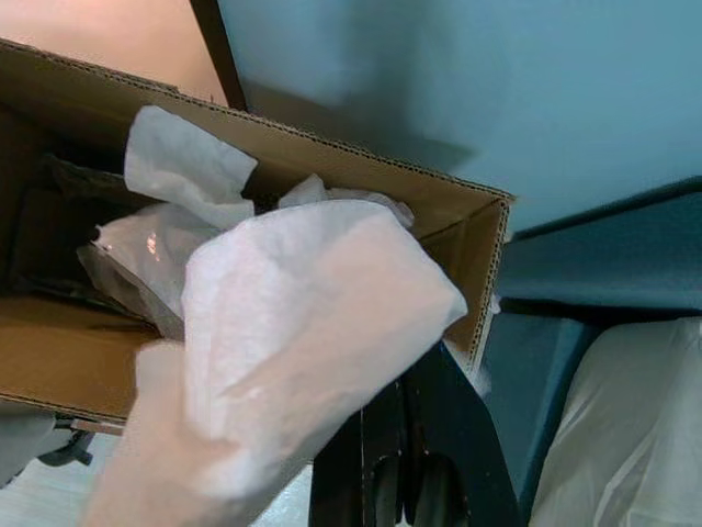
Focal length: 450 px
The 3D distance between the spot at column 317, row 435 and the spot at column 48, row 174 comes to 21.0in.
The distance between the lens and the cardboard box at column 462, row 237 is 15.4in.
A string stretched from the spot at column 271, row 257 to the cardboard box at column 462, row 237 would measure 13.5in.
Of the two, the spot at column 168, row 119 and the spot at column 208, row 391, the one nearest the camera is the spot at column 208, row 391.
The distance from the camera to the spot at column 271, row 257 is 2.7in.
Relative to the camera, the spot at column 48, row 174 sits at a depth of 18.7in.
